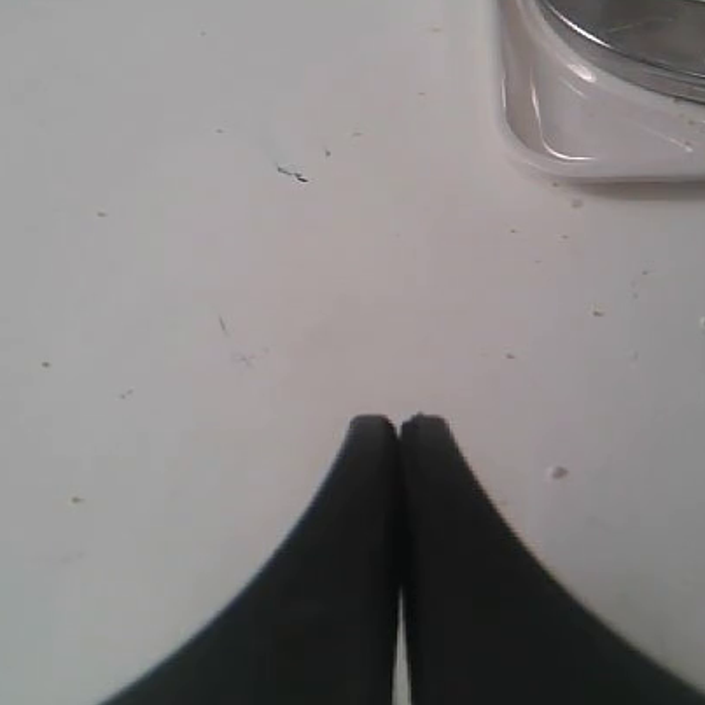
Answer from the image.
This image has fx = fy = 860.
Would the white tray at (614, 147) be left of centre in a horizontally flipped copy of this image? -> yes
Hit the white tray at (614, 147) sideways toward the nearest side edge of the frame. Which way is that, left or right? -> right
